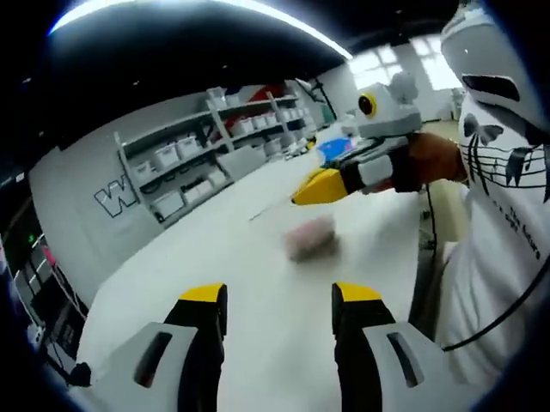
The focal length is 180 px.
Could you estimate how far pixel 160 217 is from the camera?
2.134 m

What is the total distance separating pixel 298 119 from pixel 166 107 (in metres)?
3.079

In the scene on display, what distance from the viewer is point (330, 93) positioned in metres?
4.628

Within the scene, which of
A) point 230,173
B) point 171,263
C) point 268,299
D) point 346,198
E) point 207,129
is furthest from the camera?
point 207,129

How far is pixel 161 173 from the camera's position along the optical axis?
1.857 m

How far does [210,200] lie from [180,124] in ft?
5.789

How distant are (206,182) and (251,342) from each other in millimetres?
2784

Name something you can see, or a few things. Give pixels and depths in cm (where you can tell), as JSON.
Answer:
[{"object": "wide white desk", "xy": [215, 258], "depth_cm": 34.5}, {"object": "resealable bag", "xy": [309, 238]}]

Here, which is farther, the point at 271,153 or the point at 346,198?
the point at 271,153

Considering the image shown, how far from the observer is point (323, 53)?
11.332 feet

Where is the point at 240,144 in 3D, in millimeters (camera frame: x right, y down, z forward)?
(-702, -1124, 3185)

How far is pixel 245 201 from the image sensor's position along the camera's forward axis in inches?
26.37

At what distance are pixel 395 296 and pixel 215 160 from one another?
132.64 inches

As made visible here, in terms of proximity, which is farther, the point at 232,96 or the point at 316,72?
the point at 316,72

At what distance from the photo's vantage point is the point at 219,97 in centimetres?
254.3

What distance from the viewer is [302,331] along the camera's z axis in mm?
132

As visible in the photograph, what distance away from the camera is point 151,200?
2267 millimetres

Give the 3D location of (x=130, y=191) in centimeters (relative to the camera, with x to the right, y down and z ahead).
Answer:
(-218.2, -20.3, 202.8)
